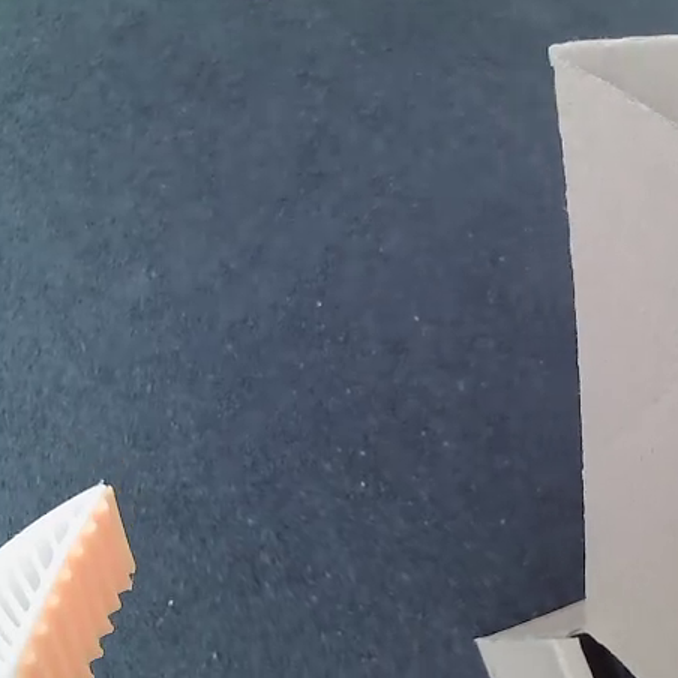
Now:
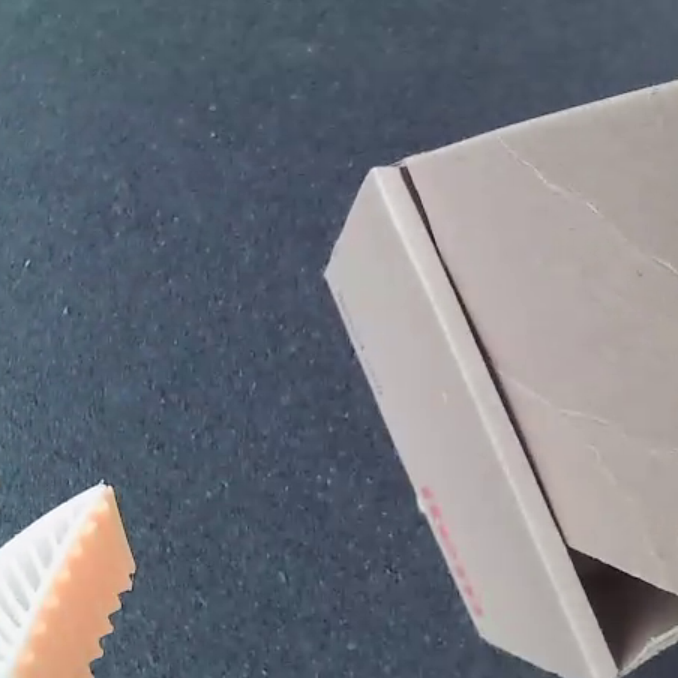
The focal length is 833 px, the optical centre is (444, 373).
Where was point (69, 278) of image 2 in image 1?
[217, 626]
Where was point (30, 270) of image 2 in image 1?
[174, 613]
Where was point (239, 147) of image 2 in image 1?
[390, 501]
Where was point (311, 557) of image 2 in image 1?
out of view
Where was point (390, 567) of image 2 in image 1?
out of view
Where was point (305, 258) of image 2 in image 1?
[456, 622]
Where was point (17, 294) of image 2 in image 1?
[161, 635]
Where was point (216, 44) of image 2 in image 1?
[361, 374]
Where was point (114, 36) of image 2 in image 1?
[248, 352]
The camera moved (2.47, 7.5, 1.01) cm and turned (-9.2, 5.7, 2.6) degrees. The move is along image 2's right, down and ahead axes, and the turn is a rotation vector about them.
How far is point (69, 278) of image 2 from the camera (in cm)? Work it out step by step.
Same point in image 1: (217, 626)
Lens distortion: too large to triangulate
Depth by eye ≈ 23.7 cm
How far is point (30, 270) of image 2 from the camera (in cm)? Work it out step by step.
Same point in image 1: (174, 613)
Lens distortion: too large to triangulate
Depth by eye ≈ 23.4 cm
